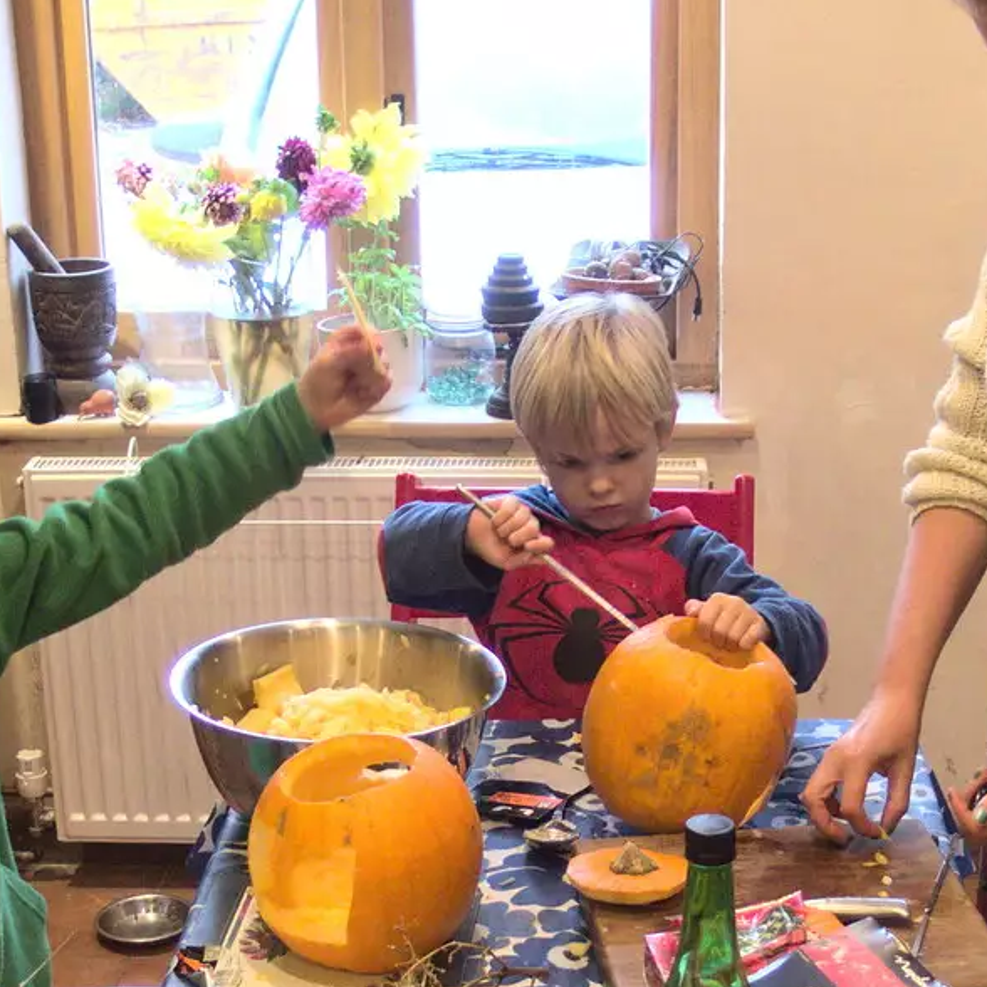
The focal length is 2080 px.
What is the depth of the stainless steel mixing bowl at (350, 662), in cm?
184.4
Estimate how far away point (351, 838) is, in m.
1.445
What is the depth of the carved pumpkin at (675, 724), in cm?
160.5
